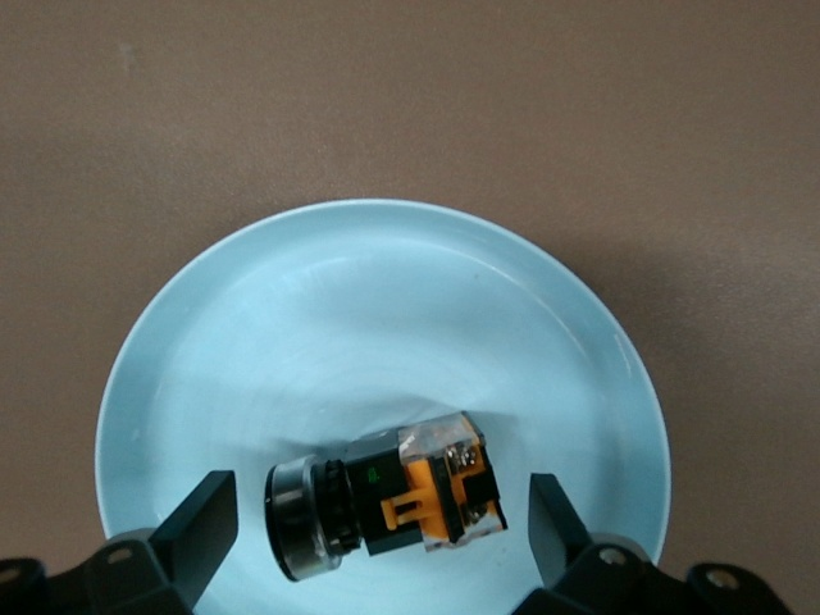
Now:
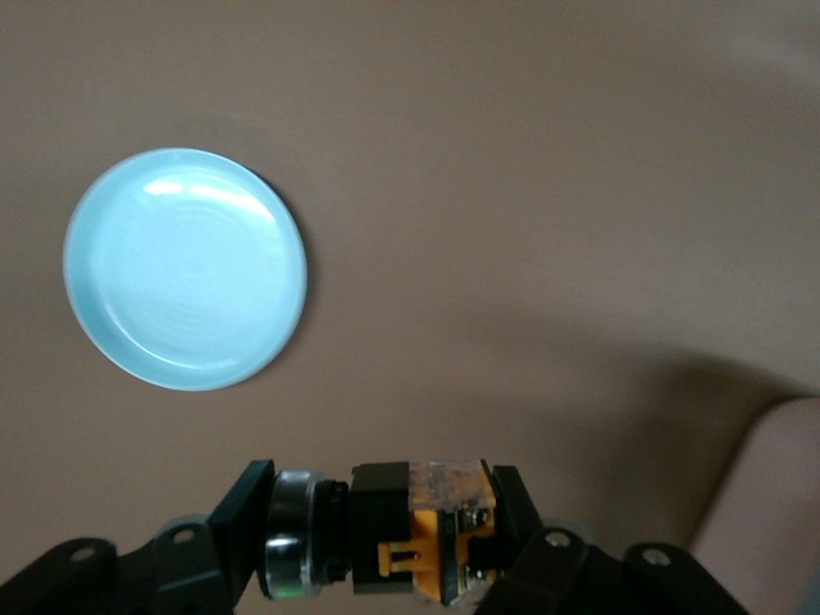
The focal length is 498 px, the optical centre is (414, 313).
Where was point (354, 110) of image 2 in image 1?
[770, 87]
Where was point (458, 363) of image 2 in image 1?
out of view
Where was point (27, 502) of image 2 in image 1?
out of view
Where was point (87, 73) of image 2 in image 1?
[130, 29]
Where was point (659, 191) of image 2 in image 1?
out of view
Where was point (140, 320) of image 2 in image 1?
[263, 574]
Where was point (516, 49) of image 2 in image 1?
out of view
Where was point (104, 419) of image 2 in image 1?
out of view
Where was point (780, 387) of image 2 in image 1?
out of view
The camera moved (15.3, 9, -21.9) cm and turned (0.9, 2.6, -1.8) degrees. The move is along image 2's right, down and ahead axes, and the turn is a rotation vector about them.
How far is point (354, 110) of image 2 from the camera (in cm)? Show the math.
Same point in image 1: (770, 87)
Lens distortion: small
With the camera's turn undone = (770, 87) rotated by (-0.9, -2.6, 1.8) degrees = (741, 114)
Disparity in x = 741 − 354 = 387 px
Pixels from centre = 741 − 414 = 327 px
Depth = (focal length × move right − pixels from centre × move ahead) / disparity = (498 × 15.3 − 327 × (-21.9)) / 387 = (7619.4 − (-7161.3)) / 387 = 14780.7 / 387 = 38.2 cm
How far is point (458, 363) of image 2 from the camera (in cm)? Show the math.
Same point in image 1: out of view, so can't triangulate
Estimated depth ≈ 40.3 cm
